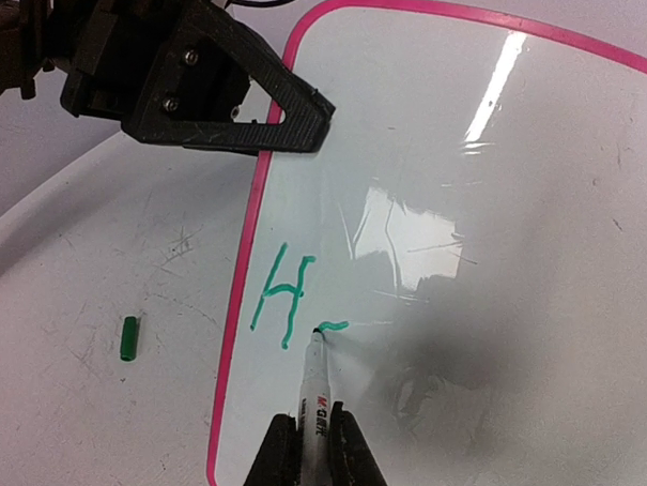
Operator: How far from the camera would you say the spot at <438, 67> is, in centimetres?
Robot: 11.5 centimetres
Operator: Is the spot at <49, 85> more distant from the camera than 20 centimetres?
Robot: yes
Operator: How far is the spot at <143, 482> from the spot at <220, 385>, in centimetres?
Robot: 13.9 centimetres
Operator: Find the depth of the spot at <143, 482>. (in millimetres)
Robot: 212 millimetres
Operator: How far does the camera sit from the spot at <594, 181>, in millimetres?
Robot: 101 millimetres
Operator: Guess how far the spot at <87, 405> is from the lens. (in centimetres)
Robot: 25.2 centimetres
